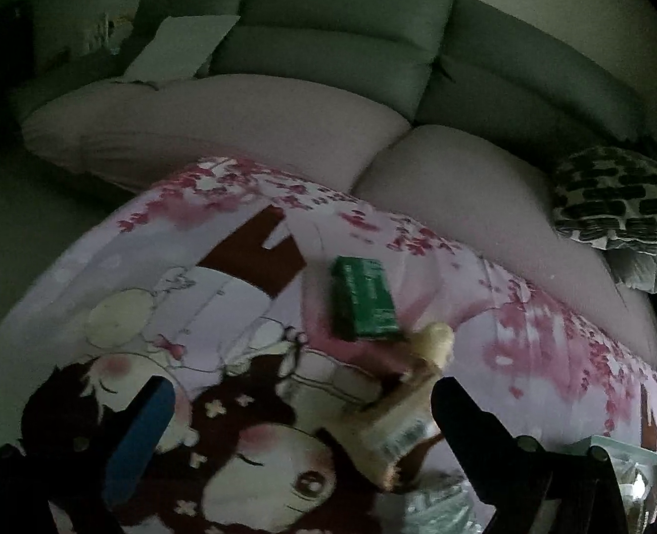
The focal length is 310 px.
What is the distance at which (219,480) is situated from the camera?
5.85 inches

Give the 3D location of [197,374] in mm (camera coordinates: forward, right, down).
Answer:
(192, -92, 76)

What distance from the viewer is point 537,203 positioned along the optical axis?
18.30 inches

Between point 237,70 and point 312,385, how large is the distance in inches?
41.74

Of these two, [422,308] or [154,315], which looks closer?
[154,315]

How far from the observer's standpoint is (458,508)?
0.137m

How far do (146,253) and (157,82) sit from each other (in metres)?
0.898

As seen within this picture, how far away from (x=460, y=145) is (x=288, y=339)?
625 mm

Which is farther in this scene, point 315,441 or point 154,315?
point 154,315

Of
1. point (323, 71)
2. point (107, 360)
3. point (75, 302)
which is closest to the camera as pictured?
point (107, 360)

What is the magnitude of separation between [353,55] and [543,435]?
3.211 feet

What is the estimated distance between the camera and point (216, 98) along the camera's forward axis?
63.4cm

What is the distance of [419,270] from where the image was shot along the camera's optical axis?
0.998ft

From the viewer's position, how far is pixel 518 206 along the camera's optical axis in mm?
446

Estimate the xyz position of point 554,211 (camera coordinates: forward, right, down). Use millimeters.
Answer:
(436, 413, -110)

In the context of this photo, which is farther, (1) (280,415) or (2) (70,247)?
(2) (70,247)

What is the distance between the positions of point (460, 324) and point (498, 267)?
0.419 ft

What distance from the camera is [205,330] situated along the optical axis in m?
0.213

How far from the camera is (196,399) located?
0.593 feet

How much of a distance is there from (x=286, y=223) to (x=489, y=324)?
23.1 cm

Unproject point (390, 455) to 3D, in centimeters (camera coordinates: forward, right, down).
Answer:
(14.9, 3.8, 10.7)

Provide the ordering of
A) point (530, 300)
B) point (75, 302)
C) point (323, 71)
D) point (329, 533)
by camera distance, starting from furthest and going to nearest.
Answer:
point (323, 71)
point (530, 300)
point (75, 302)
point (329, 533)

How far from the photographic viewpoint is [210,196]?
0.325 m
